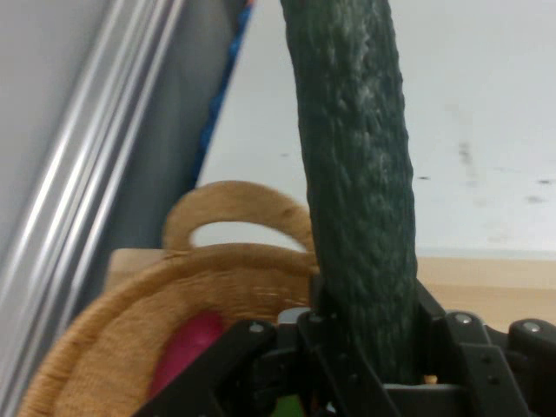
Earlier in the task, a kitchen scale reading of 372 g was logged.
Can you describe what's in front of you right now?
A long, dark green cucumber with bumpy skin is between my black gripper fingers. Behind it is a woven tan basket with a pink object inside, near a light wooden surface and a white panel. Shiny metal trim runs along the left side.

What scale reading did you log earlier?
The scale reading logged earlier was 372 g.

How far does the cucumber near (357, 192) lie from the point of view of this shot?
13.8 centimeters

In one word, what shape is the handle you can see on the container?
Arched

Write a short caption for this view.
A dark green cucumber stands in a robot gripper above a woven basket.

